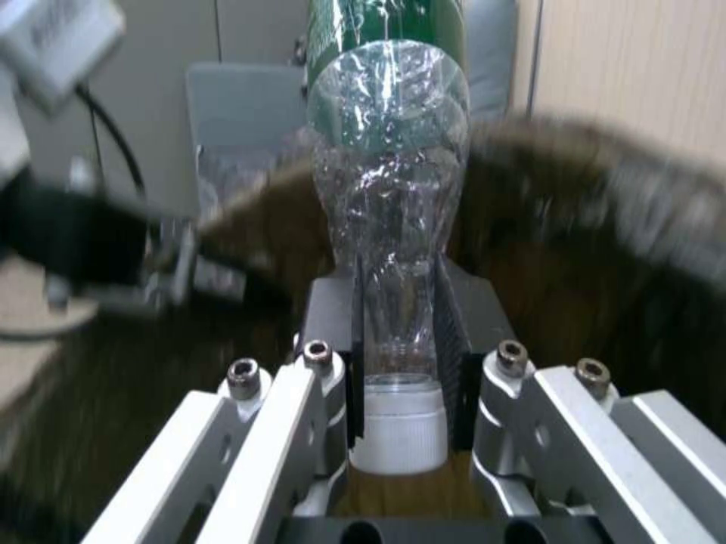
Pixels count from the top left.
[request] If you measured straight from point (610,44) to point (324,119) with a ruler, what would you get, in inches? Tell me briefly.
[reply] The Euclidean distance from point (610,44) to point (324,119) measures 40.5 in.
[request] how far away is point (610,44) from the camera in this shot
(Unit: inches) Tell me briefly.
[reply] From the lens, point (610,44) is about 34.4 in away.
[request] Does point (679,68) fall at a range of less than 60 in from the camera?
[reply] Yep
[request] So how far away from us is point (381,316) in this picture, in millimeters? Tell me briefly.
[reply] The camera is separated from point (381,316) by 119 mm.
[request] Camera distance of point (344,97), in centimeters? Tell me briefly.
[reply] Point (344,97) sits 12.2 cm from the camera.
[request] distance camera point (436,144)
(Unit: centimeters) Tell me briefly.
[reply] Measured from the camera, point (436,144) is 12.2 cm away.
